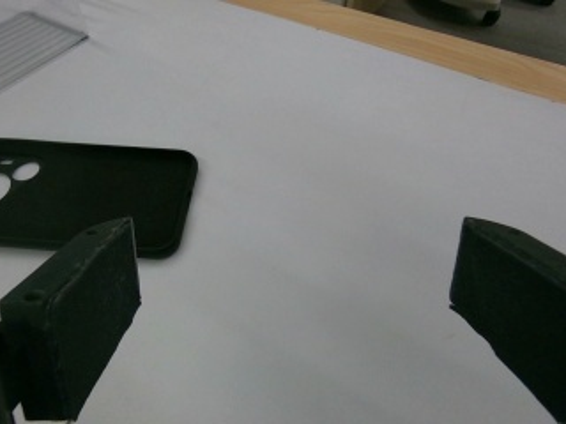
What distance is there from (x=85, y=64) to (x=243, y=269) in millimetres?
247

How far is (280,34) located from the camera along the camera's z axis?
354mm

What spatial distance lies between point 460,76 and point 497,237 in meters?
0.273

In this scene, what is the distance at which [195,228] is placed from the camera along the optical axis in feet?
0.727

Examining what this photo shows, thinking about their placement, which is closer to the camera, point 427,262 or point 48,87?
point 427,262

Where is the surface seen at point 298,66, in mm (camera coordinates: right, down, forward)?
(12, -122, 323)

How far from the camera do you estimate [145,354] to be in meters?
0.178

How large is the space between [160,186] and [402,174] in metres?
0.155

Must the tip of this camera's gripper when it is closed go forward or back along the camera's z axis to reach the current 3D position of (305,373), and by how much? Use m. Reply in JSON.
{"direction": "forward", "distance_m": 0.063}

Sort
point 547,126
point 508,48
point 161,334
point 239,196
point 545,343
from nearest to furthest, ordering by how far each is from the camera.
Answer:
1. point 545,343
2. point 161,334
3. point 239,196
4. point 547,126
5. point 508,48

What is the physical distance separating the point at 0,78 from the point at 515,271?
378 mm

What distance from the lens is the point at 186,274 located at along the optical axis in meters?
0.204

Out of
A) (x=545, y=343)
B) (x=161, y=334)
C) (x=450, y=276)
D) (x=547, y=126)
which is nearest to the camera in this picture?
(x=545, y=343)

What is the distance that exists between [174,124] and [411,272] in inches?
7.42

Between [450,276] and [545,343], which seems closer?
[545,343]

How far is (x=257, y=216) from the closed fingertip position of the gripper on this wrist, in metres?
0.117

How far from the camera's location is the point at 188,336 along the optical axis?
0.183m

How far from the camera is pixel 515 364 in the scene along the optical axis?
0.266 feet

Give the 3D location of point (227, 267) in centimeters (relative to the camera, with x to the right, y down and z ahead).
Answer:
(-3.0, 3.0, 20.7)

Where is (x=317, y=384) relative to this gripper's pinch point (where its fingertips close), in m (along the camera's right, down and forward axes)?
(0.013, 0.071, 0.060)

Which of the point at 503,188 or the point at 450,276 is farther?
the point at 503,188

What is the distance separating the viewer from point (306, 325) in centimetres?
18.9

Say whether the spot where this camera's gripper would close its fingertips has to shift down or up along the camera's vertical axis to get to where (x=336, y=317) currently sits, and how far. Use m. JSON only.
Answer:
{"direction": "down", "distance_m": 0.046}

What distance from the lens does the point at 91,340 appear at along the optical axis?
0.071 m

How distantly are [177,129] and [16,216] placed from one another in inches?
4.58

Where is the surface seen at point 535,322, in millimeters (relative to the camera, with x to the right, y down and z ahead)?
(48, 21, 76)

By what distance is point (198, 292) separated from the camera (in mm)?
197
